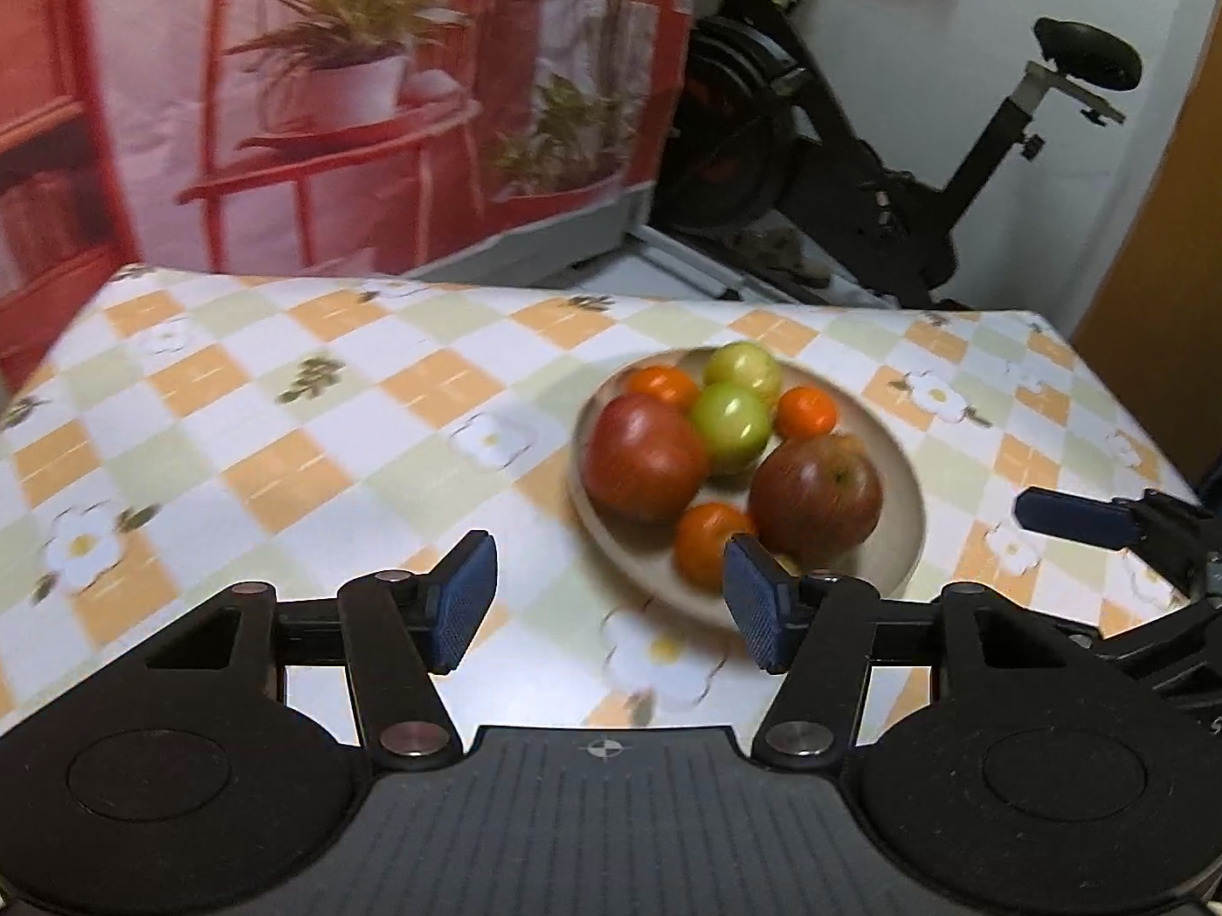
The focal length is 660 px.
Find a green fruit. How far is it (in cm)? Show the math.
Position in the image: (742, 363)
Edge pixels: (710, 356), (781, 382)
Size in pixels = sqrt((781 - 710)^2 + (382 - 356)^2) = 76 px
Actual size: about 4.5 cm
Depth = focal length * actual size / size in pixels = 660 * 4.5 / 76 = 39.1 cm
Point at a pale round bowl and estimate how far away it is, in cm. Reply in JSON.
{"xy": [641, 548], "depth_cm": 30.3}
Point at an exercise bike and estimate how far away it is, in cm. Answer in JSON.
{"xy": [738, 158], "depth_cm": 129.6}
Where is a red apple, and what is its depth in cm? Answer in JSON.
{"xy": [816, 493], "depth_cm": 28.0}
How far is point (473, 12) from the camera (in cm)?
77.5
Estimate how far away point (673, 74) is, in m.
1.177
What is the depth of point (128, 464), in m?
0.293
